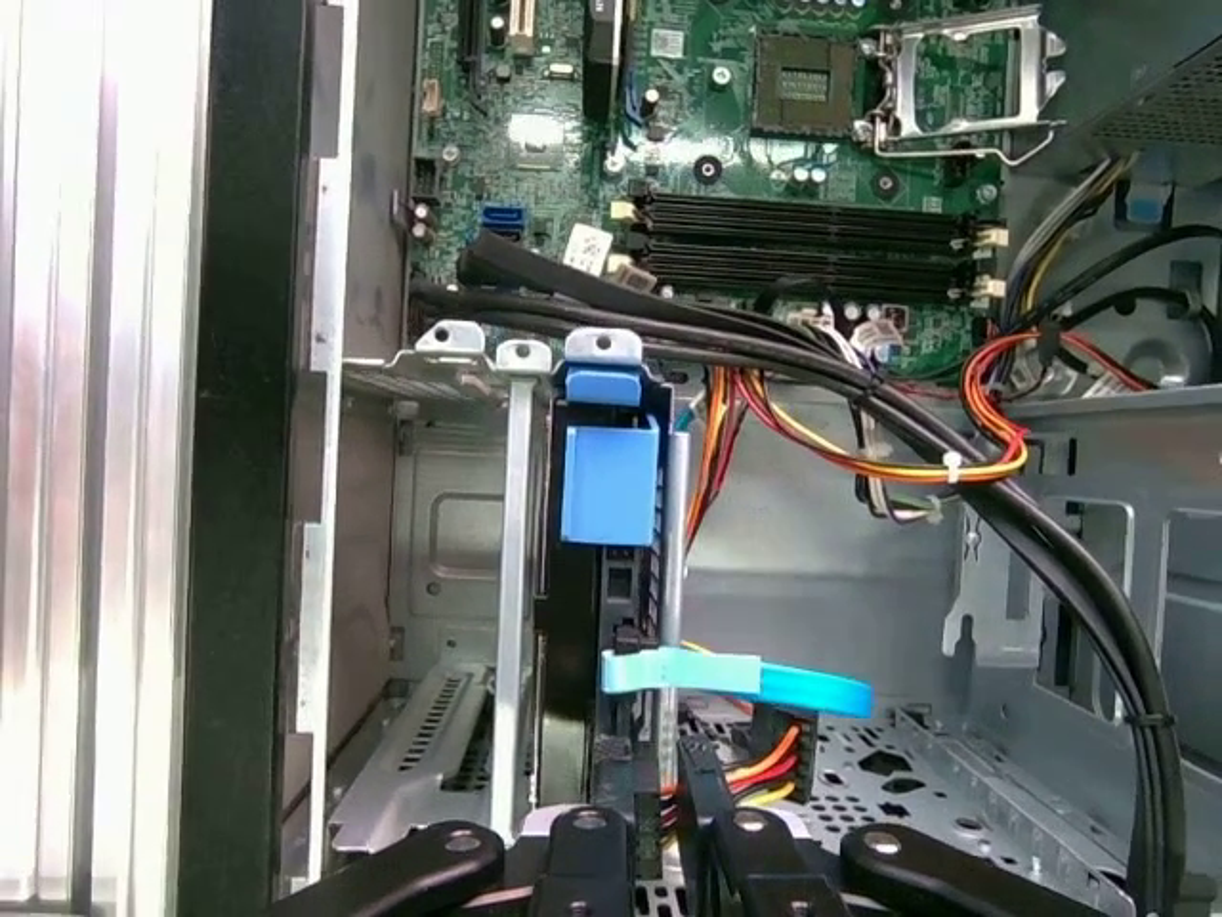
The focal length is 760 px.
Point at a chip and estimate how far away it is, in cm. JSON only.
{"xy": [804, 75], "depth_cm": 31.2}
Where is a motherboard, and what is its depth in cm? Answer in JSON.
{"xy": [669, 148], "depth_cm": 31.1}
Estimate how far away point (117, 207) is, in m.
0.315
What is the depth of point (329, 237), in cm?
15.8
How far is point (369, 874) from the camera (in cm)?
9.8
